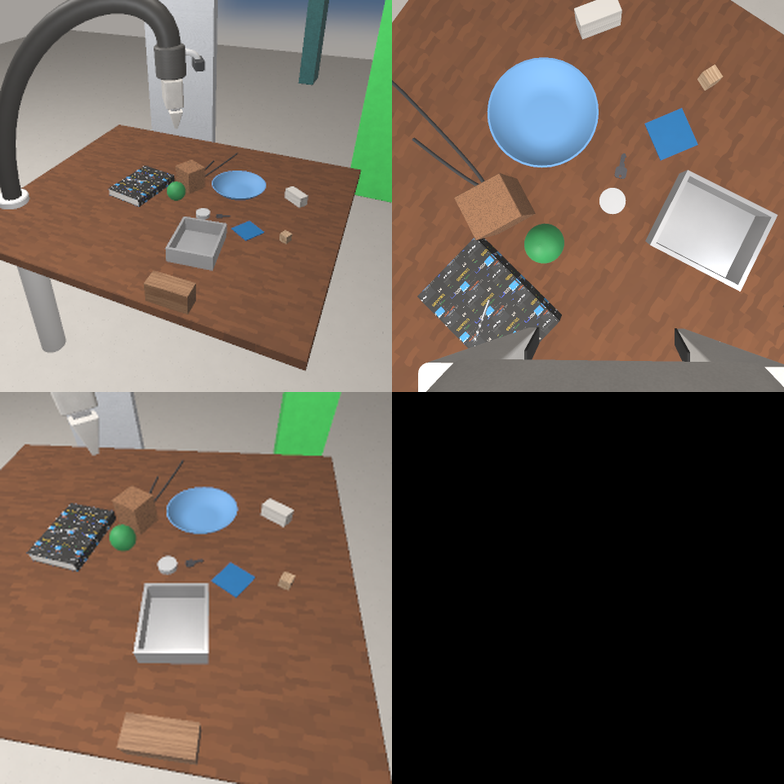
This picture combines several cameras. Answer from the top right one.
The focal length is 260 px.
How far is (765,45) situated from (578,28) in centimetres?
29.8

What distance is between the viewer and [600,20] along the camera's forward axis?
39.1cm

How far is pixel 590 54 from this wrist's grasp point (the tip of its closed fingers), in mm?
416

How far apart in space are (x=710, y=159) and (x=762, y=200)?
10.1 centimetres

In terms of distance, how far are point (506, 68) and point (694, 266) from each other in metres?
0.417

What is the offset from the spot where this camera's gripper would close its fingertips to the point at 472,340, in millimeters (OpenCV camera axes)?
(-176, 143, 263)

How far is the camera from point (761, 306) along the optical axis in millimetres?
388

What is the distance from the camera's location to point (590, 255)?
407mm

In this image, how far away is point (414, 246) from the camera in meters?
0.424

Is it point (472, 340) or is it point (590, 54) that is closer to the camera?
point (472, 340)

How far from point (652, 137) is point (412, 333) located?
48.2cm

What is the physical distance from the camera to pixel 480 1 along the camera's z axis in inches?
17.07

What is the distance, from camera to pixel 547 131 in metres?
0.414

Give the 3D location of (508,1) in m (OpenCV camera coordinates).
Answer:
(-0.128, -0.314, 0.431)

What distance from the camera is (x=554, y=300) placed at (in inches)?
16.04

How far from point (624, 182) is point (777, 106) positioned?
26.9 centimetres

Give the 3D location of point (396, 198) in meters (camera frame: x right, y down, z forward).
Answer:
(-0.302, 0.005, 0.429)

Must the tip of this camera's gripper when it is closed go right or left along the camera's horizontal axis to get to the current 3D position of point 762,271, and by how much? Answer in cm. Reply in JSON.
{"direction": "right", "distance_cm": 25.9}

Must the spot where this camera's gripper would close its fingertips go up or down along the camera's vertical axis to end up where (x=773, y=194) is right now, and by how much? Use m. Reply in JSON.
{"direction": "up", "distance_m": 0.069}

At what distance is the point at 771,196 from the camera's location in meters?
0.393

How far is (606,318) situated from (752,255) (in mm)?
231

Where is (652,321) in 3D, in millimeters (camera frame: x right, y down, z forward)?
(101, 192, 397)

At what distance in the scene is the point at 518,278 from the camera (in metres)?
0.394
